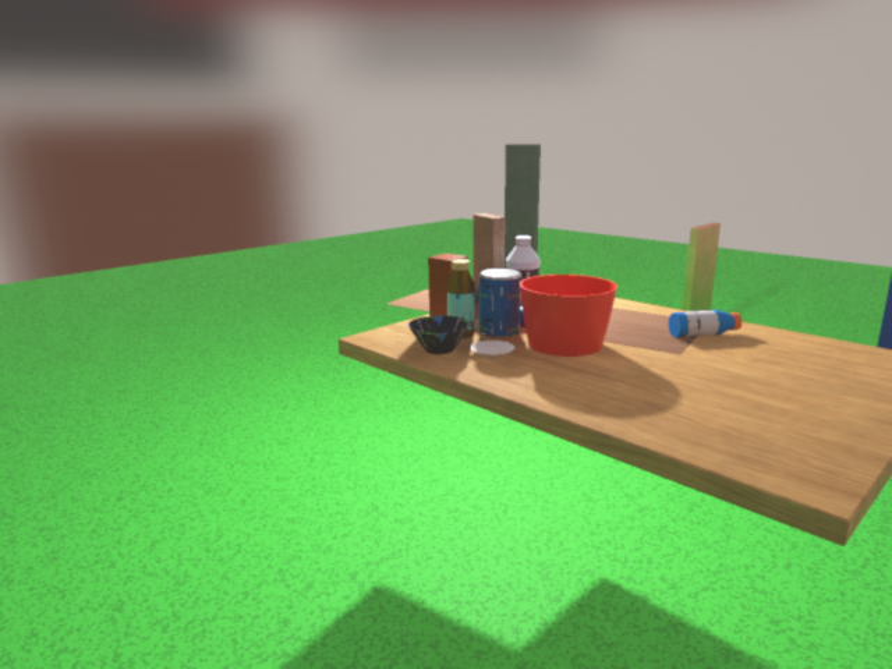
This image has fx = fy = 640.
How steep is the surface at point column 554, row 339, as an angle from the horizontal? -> Approximately 79 deg
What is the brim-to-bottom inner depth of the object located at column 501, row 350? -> Approximately 0.9 centimeters
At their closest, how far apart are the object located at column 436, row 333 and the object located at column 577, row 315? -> Approximately 9.0 centimeters
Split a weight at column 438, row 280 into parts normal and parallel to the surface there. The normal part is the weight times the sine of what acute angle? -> Approximately 0 deg
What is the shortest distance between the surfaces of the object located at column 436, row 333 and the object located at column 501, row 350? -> Approximately 2.0 centimeters
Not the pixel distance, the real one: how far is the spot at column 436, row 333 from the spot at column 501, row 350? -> Approximately 11.7 centimeters
